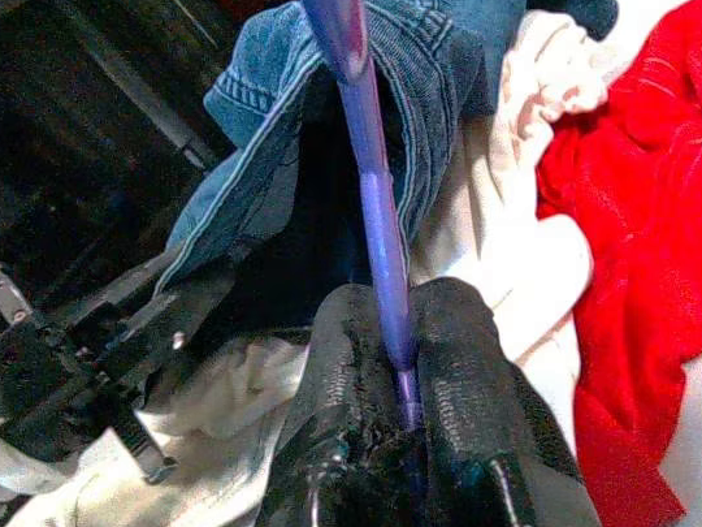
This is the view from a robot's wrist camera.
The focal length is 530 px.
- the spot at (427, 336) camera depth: 7.5 cm
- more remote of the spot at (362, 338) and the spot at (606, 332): the spot at (606, 332)
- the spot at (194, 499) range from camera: 27.4 cm
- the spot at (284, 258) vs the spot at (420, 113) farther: the spot at (284, 258)
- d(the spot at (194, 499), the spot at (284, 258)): 13.4 cm
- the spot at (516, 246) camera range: 24.3 cm
